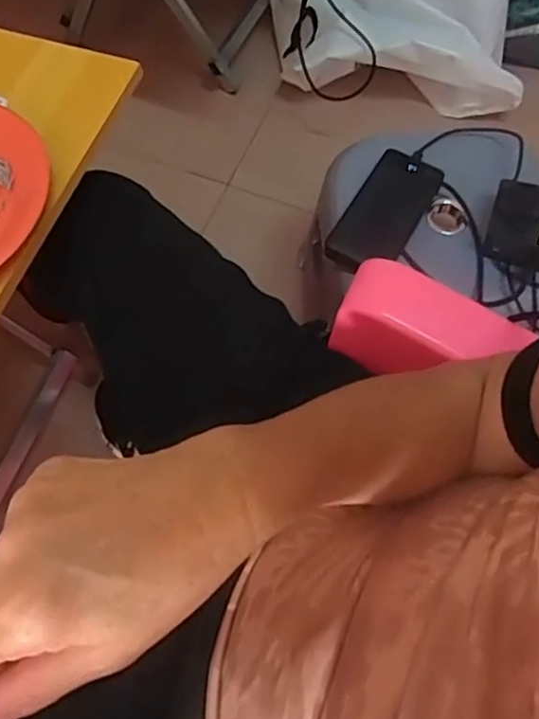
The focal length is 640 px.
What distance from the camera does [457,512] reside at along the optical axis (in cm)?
34.8

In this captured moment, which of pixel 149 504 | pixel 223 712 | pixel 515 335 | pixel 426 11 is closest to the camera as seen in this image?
pixel 149 504

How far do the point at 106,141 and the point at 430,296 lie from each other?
2.461 ft

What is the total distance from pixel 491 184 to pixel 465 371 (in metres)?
0.381

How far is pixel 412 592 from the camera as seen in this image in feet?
1.058

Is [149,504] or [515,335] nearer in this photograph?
[149,504]

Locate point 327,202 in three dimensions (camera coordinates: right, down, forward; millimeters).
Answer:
(70, -194, 763)

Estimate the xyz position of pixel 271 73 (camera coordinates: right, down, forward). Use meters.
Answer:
(0.003, -0.519, 1.100)

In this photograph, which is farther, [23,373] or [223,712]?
[23,373]

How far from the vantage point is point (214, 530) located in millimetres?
264

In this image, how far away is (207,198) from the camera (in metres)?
1.045

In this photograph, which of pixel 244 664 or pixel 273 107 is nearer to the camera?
pixel 244 664

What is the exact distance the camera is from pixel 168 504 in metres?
0.260

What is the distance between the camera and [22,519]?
250 millimetres

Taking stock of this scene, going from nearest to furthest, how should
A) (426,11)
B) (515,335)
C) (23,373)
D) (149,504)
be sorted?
1. (149,504)
2. (515,335)
3. (23,373)
4. (426,11)

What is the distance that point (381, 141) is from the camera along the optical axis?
0.710 m

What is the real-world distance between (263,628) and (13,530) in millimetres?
172

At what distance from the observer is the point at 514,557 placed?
0.943ft

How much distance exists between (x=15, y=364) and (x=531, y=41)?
0.978m

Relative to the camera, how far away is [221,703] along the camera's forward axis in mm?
363

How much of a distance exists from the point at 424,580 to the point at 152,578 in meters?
0.140

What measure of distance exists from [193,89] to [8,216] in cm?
76.1

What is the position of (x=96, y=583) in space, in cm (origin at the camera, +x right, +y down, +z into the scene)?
(-6.2, 7.8, 24.3)
